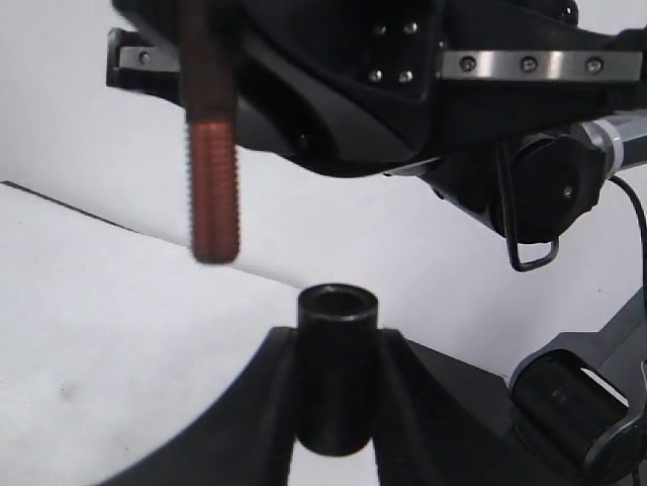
depth of the point at [489, 435]: 3 inches
the point at [340, 307] distance from viewpoint: 4 inches
the point at [277, 437] camera depth: 3 inches
the point at [616, 281] range from camera: 26 inches
sensor-to-point at [417, 243] distance: 27 inches
distance camera to the point at [109, 361]: 18 inches
Euclidean the point at [340, 307]–the point at [47, 338]: 18 inches
